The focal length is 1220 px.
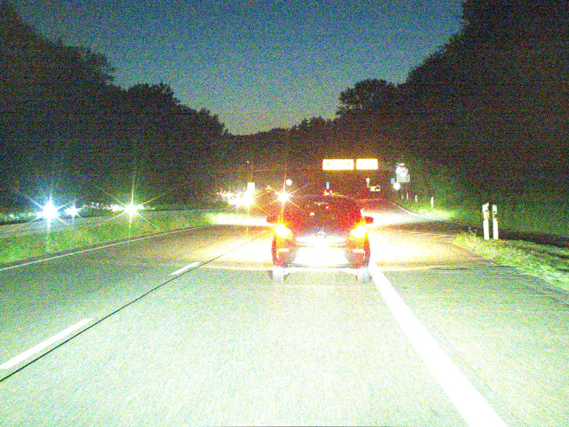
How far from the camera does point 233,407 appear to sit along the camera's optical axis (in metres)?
8.72

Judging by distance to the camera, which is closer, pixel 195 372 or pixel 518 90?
pixel 195 372

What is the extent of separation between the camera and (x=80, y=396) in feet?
30.2

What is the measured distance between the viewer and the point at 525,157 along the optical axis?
6305 centimetres

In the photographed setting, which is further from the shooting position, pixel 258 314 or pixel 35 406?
pixel 258 314

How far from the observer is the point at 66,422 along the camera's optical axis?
8.07 m

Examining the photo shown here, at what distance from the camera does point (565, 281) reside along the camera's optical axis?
67.9ft

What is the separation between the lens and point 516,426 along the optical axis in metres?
8.05

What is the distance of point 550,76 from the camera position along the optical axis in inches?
1987

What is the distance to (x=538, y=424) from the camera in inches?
324

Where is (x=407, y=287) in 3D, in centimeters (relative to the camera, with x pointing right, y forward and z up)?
(201, 1981, -120)

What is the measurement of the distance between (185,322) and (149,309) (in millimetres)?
1562

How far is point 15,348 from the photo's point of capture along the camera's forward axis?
38.9 feet

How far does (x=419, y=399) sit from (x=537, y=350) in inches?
126

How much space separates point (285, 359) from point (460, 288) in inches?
357

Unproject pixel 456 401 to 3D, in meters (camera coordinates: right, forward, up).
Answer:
(1.28, 9.04, -1.38)

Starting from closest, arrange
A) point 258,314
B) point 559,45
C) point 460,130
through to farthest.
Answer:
1. point 258,314
2. point 559,45
3. point 460,130

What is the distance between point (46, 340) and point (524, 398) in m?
5.46

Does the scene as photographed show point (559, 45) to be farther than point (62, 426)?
Yes

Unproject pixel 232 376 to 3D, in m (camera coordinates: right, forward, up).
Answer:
(-0.43, 10.18, -1.35)

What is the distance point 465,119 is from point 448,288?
5724 centimetres

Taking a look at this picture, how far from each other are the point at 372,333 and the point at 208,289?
637 centimetres

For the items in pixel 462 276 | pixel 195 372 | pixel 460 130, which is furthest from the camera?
pixel 460 130
